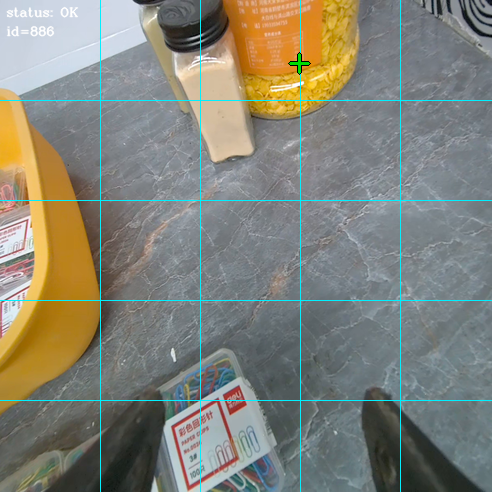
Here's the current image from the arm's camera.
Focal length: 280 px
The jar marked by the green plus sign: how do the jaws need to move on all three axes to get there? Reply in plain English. Move 2.7 cm to the right, 11.0 cm up and 18.8 cm forward.
